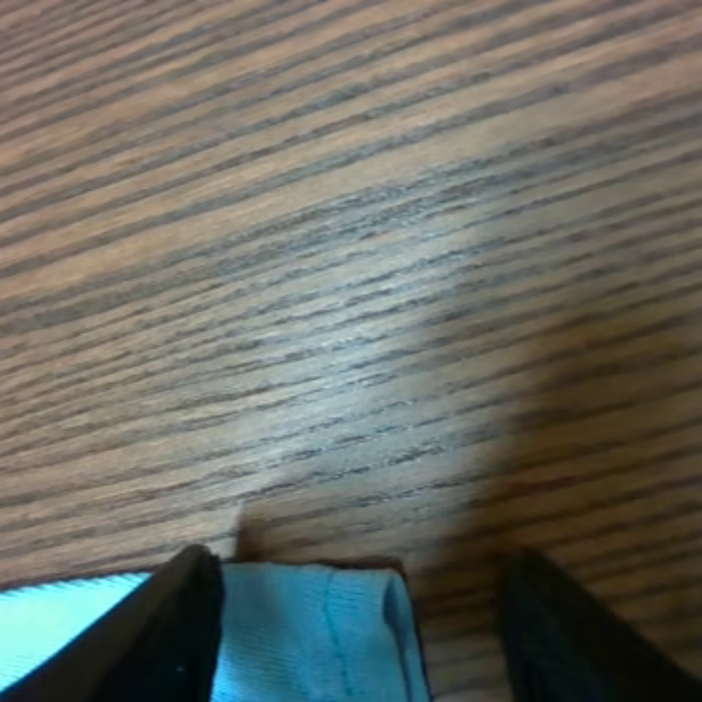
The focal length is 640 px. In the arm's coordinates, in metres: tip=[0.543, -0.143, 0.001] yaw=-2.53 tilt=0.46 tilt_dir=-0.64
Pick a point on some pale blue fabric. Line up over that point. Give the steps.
Pale blue fabric: at (318, 632)
Where the gripper would land: (362, 569)
Gap right in the picture ≈ -0.007 m
Gap up in the picture ≈ -0.011 m
Picture right, in the arm's axes = (cos(yaw), sin(yaw)) = (cos(-2.53), sin(-2.53)) = (-0.819, -0.574)
Picture up, in the arm's axes = (-sin(yaw), cos(yaw)) = (0.574, -0.819)
Move = gap right × picture right + gap up × picture up = -0.007 × (-0.819, -0.574) + (-0.011) × (0.574, -0.819) = (-0.001, 0.013) m
Goal = tip + move = (0.543, -0.143) + (-0.001, 0.013) = (0.542, -0.130) m
Length of the move = √((-0.001)² + 0.013²) = 0.013 m
Already lined up (within 0.02 m)? 0.013 < 0.02, so yes
